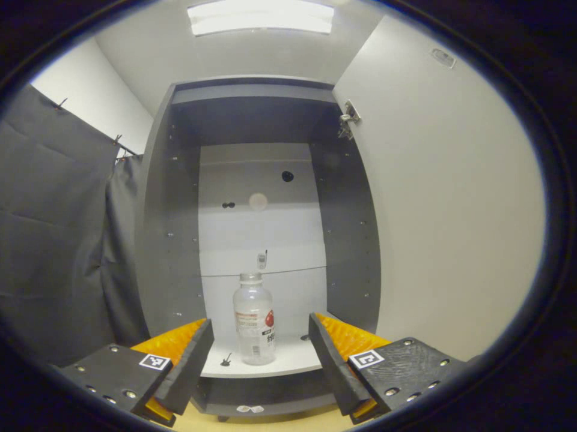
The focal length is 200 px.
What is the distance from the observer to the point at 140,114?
1.45m

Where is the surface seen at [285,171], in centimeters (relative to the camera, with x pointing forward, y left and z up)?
(60.7, 0.8, 16.1)

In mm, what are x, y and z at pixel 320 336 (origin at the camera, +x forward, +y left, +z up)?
(104, -26, -90)

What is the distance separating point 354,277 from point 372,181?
224 mm

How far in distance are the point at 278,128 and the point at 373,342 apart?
55.7cm

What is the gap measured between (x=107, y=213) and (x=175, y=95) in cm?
98.8

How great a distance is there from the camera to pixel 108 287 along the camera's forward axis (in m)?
0.61

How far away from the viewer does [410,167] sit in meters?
0.22

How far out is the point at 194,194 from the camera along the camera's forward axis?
477 millimetres

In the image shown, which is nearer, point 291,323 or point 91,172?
point 291,323

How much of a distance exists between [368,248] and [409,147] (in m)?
0.21

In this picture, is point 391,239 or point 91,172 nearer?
point 391,239

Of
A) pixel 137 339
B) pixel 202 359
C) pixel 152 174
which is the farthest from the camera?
pixel 137 339

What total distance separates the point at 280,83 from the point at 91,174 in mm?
1163

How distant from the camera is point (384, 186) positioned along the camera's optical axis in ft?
0.93

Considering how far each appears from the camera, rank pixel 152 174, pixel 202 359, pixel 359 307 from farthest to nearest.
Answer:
pixel 359 307
pixel 152 174
pixel 202 359

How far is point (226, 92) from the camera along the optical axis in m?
0.30

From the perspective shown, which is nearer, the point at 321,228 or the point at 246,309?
the point at 246,309

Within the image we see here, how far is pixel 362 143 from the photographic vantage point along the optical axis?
32.2 centimetres

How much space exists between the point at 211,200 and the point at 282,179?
9.14 inches

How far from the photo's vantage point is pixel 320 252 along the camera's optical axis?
23.16 inches

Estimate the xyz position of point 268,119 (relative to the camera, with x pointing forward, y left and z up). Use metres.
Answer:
(0.435, 0.041, 0.281)

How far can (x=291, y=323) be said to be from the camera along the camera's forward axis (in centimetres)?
50.3
